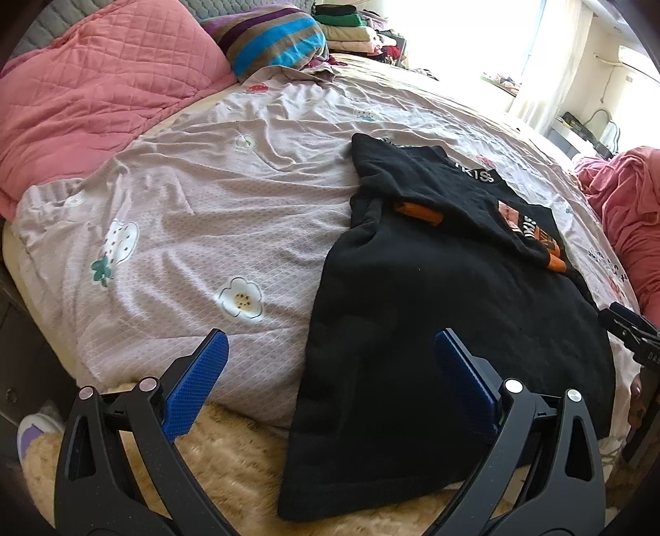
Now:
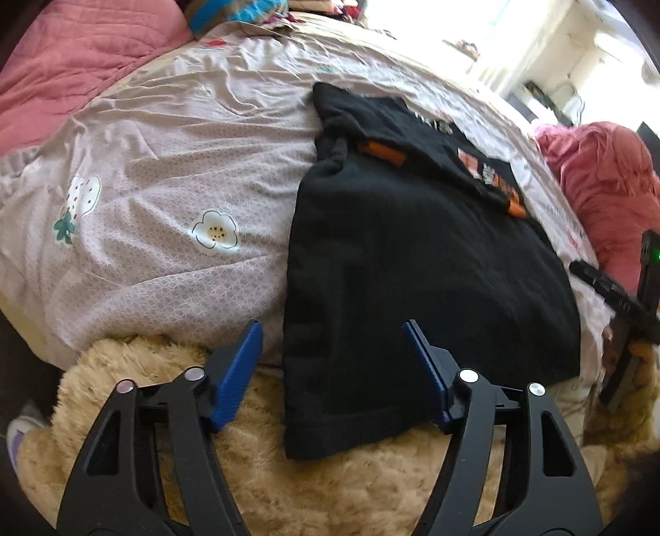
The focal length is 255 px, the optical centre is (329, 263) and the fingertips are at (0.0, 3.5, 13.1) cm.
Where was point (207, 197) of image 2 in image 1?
[237, 262]
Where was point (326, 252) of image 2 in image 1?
[347, 329]
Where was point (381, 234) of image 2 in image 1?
[408, 308]
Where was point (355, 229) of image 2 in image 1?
[381, 304]
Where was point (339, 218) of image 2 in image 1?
[365, 293]
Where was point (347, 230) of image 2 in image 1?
[371, 305]
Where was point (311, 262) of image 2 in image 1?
[330, 341]
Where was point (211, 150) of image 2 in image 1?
[245, 210]
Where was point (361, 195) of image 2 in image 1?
[390, 265]
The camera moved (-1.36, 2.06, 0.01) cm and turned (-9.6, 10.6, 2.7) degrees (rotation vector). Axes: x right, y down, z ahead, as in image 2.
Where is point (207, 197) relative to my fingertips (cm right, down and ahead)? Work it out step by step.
In image 1: (237, 262)
Lens distortion: too large to triangulate
Depth by eye ≈ 15.8 cm
Right of the camera ≈ -8.4 cm
Down from the camera ≈ -4.6 cm
Offset = (right, down, depth) - fingertips = (-8.4, -4.6, 15.8) - (0.0, 3.5, 13.1) = (-8.4, -8.1, 2.7) cm
Between the fingers? no
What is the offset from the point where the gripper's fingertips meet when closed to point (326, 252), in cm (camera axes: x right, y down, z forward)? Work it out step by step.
In image 1: (347, 329)
Lens distortion: too large to triangulate
Depth by eye ≈ 14.7 cm
Right of the camera = (x - centre x) × depth / focal length = (326 - 329) × 14.7 / 255 = -0.2 cm
Down from the camera = (y - centre y) × depth / focal length = (252 - 263) × 14.7 / 255 = -0.6 cm
Offset = (right, down, depth) - fingertips = (-0.2, -0.6, 14.7) - (0.0, 3.5, 13.1) = (-0.2, -4.1, 1.6) cm
Between the fingers? no
